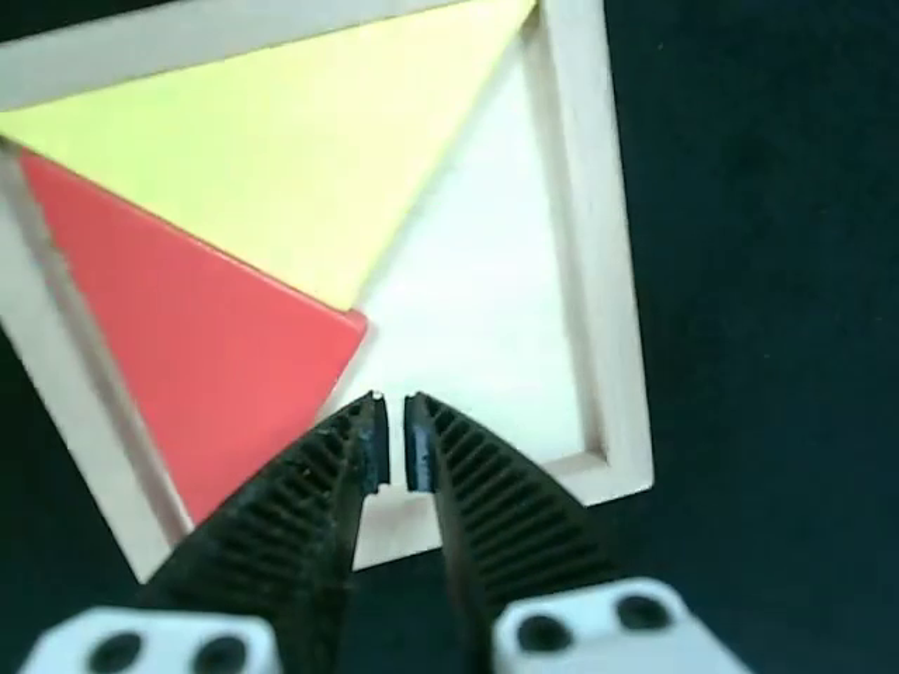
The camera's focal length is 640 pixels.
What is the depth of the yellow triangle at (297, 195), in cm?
11.7
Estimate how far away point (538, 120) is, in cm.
12.9
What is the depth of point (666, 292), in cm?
15.1
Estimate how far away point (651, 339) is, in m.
0.155
